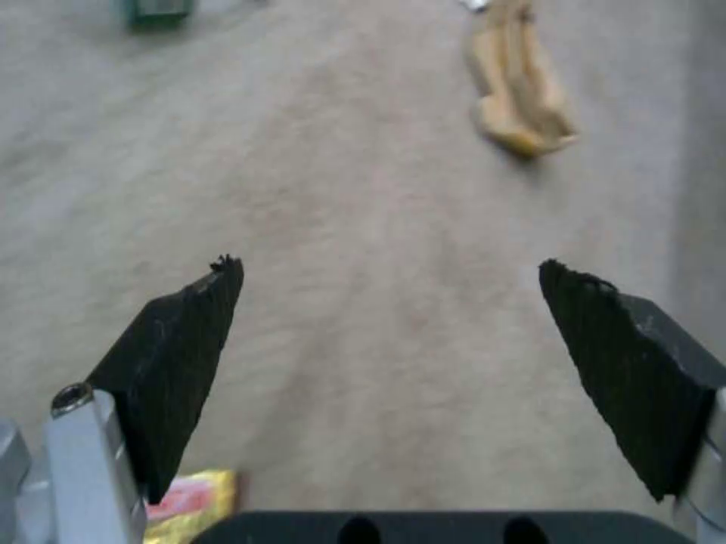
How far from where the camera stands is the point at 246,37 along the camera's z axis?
1.154 feet

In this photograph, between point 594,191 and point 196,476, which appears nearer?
point 196,476

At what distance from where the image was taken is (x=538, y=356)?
1.013ft

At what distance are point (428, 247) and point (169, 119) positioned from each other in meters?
0.226

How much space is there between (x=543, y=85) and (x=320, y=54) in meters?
0.233

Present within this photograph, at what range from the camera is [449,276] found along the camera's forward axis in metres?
0.314

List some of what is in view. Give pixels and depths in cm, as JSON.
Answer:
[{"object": "tan scrap", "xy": [522, 84], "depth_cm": 39.5}]

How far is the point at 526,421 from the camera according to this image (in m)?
0.282

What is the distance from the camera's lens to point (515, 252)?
1.138 ft

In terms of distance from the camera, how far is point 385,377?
0.860ft

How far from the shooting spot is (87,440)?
0.062m

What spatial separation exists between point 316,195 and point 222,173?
7.4cm

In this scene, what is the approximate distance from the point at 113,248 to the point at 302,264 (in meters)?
0.124

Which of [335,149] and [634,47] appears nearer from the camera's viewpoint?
[335,149]

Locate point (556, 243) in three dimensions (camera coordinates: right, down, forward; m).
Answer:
(0.193, -0.022, 0.369)

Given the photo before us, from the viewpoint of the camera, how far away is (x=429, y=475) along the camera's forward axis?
24.5 centimetres

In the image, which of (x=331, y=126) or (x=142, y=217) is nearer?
(x=142, y=217)

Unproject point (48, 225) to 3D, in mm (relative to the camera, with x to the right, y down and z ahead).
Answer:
(-204, -23, 235)
